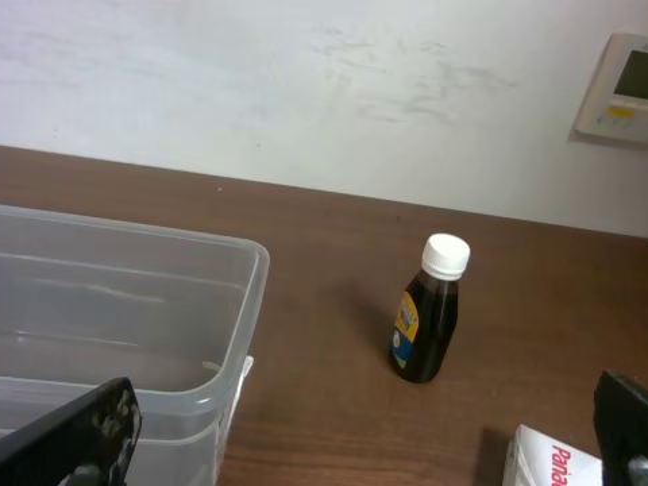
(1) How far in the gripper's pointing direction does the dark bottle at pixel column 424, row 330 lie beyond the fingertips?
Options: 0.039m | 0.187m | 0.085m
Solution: 0.187m
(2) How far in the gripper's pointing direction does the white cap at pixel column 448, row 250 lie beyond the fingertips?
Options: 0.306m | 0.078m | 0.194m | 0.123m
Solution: 0.194m
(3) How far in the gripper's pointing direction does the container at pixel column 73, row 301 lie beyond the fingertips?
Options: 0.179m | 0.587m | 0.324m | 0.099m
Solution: 0.179m
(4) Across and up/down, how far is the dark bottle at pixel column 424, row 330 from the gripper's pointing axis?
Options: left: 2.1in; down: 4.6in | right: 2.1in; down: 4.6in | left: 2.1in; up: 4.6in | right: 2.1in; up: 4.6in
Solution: right: 2.1in; down: 4.6in
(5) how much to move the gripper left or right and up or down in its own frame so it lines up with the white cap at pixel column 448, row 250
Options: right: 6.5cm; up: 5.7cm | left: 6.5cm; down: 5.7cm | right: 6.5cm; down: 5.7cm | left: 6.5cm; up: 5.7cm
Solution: right: 6.5cm; down: 5.7cm
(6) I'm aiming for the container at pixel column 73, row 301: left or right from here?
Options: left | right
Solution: left
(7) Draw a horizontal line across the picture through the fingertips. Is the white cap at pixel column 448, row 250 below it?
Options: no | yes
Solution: no
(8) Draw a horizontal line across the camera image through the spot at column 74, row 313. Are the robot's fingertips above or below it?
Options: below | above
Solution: below
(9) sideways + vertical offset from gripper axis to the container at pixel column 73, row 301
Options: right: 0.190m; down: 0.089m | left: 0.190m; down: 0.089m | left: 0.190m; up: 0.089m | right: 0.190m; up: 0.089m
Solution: left: 0.190m; down: 0.089m
